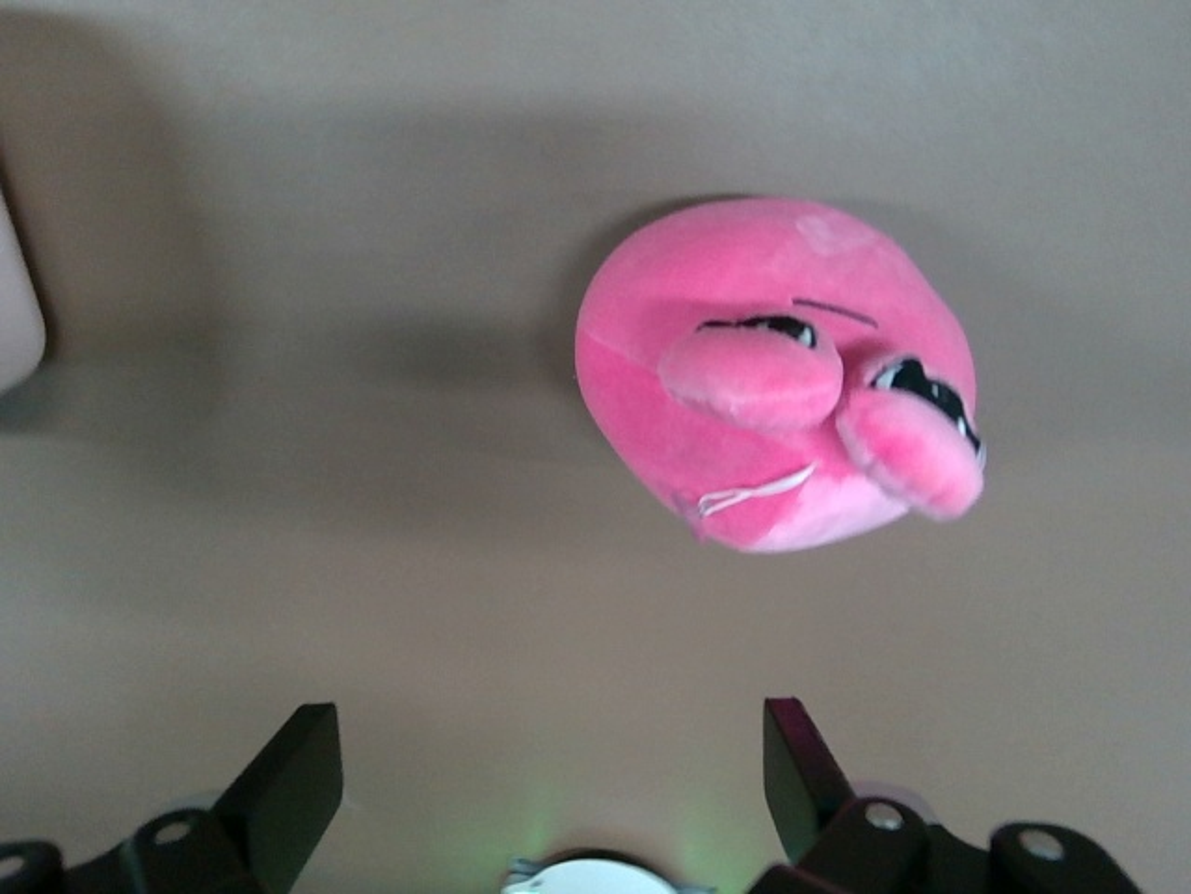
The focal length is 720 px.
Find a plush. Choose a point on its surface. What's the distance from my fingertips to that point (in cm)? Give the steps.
Where the fingertips would meet: at (552, 712), depth ≈ 16.4 cm
Plush: at (775, 371), depth ≈ 21.9 cm
Forward = object depth - fingertip depth = 21.9 - 16.4 = 5.5 cm
Right of the fingertips ≈ 6.4 cm
Down from the fingertips ≈ -8.4 cm
Total distance = √(forward² + right² + down²) = √(5.5² + 6.4² + (-8.4)²) = 11.9 cm
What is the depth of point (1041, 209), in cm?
35.2
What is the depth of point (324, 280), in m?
0.42
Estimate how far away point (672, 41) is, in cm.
34.0
